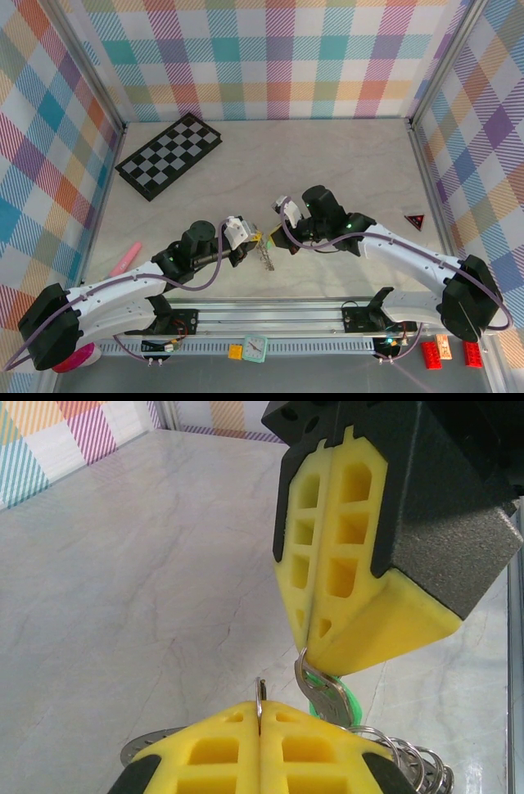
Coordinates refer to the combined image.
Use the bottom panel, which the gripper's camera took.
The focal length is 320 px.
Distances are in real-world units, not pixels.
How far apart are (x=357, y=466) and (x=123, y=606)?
0.323 meters

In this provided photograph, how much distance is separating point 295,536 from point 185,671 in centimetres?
21.8

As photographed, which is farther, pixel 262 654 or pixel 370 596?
pixel 262 654

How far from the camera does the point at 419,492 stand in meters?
0.067

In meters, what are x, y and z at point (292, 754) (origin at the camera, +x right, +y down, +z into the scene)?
(0.008, 0.036, 0.073)

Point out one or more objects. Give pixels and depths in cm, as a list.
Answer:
- key (326, 697): 10.2 cm

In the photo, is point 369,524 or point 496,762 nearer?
point 369,524

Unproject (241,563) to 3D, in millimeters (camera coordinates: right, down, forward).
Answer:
(-19, -42, 385)

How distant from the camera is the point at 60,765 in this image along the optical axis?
0.781 feet

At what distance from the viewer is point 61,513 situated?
0.503m

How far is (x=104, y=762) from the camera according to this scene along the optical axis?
237 millimetres

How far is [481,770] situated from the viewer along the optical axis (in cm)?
21.5

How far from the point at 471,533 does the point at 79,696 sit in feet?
0.997

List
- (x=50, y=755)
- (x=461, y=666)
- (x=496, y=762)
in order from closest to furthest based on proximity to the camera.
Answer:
(x=496, y=762)
(x=50, y=755)
(x=461, y=666)

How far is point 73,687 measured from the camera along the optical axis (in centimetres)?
28.4

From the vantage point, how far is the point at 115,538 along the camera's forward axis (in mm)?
443

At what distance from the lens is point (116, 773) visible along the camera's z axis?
231mm

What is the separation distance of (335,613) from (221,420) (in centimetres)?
79.2
